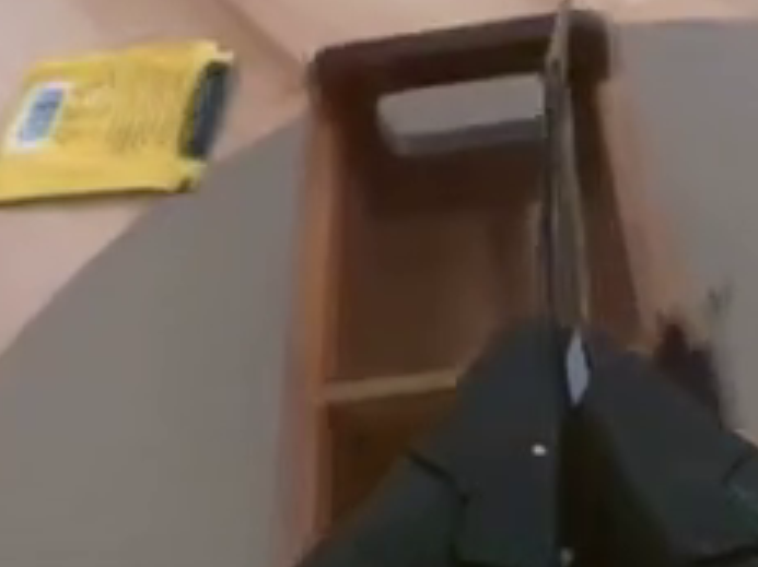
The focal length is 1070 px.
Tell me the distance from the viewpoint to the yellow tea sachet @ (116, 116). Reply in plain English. Estimated at 336 mm.
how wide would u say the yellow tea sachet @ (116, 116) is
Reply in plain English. Best guess: 71 mm.
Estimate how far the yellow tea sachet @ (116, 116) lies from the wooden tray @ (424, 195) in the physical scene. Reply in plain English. That's roughly 120 mm.
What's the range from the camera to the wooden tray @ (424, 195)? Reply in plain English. The depth is 271 mm.
